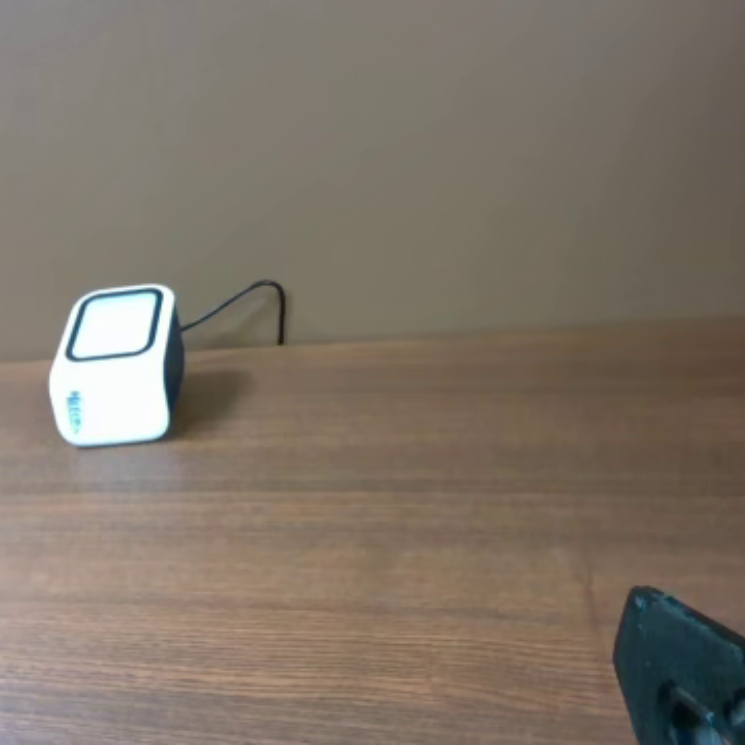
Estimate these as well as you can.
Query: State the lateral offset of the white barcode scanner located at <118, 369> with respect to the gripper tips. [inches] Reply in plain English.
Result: To line the gripper up with the white barcode scanner located at <118, 369>, it needs to move 5.2 in left.
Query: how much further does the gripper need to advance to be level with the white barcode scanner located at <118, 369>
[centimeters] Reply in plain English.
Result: The approach-axis offset between the TCP and the white barcode scanner located at <118, 369> is 37.8 cm.
